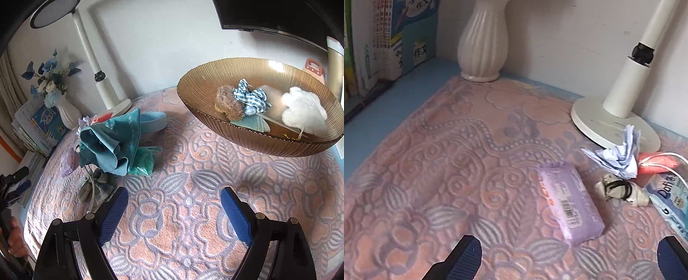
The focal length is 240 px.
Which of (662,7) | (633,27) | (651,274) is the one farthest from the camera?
(633,27)

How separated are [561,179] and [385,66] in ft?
1.199

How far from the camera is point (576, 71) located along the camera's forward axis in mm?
435

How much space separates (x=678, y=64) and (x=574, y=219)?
0.362m

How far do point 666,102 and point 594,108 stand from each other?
17.0 centimetres

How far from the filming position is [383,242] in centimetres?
17.1

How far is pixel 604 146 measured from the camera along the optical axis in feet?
0.997

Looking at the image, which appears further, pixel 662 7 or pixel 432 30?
pixel 432 30

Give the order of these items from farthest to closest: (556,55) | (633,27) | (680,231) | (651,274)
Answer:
(556,55), (633,27), (680,231), (651,274)

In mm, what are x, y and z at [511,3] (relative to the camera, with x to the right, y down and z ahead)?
(-20, -253, 391)

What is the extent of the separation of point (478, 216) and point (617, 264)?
5.43 inches

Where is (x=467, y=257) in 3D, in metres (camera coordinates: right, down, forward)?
(-0.023, 0.048, 0.091)

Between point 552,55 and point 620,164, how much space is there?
267 millimetres

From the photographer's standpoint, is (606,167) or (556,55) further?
(556,55)

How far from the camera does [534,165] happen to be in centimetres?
26.9

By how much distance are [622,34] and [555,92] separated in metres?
0.164

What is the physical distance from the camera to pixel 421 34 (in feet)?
1.391

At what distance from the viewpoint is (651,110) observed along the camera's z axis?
42.3cm

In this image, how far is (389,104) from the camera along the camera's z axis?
0.340 meters

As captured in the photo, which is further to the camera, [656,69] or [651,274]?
[656,69]

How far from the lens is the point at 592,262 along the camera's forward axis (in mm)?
186

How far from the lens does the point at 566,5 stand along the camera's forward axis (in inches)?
14.47

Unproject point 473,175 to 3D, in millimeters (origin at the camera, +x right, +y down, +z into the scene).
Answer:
(-44, 36, 242)
